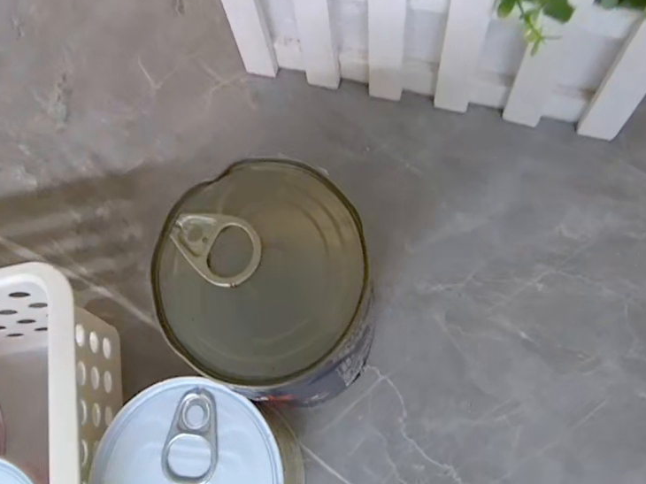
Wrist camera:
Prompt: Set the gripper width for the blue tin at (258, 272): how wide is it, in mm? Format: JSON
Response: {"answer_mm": 74}

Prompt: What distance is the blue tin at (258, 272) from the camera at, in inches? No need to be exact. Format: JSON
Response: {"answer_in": 8}

